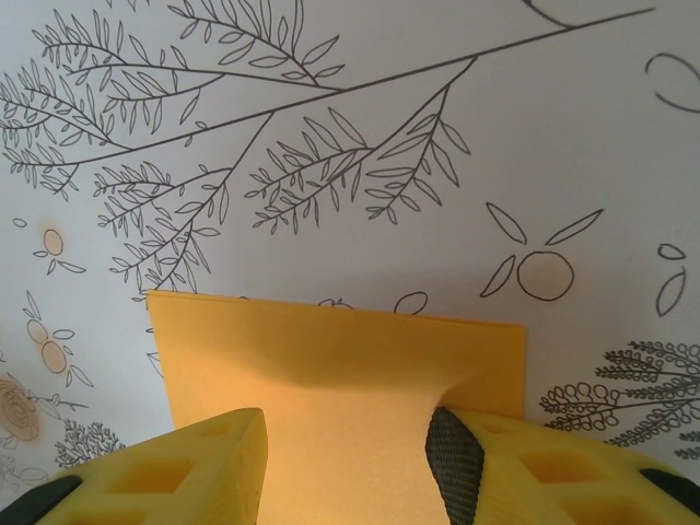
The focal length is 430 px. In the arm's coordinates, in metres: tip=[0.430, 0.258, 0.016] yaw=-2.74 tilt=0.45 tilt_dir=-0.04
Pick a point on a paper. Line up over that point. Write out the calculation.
Paper: pixel (348, 385)
Going straight down, the gripper lands at: (364, 415)
Gap right in the image ≈ -0.004 m
Gap up in the image ≈ 0.007 m
Image right, in the arm's axes = (cos(yaw), sin(yaw)) = (cos(-2.74), sin(-2.74)) = (-0.920, -0.391)
Image up, in the arm's axes = (-sin(yaw), cos(yaw)) = (0.391, -0.920)
Move = gap right × image right + gap up × image up = -0.004 × (-0.920, -0.391) + 0.007 × (0.391, -0.920) = (0.006, -0.005) m
Goal = tip + move = (0.430, 0.258) + (0.006, -0.005) = (0.436, 0.253) m
Length of the move = √(0.006² + (-0.005)²) = 0.008 m
Lined up already (within 0.02 m)? 0.008 < 0.02, so yes
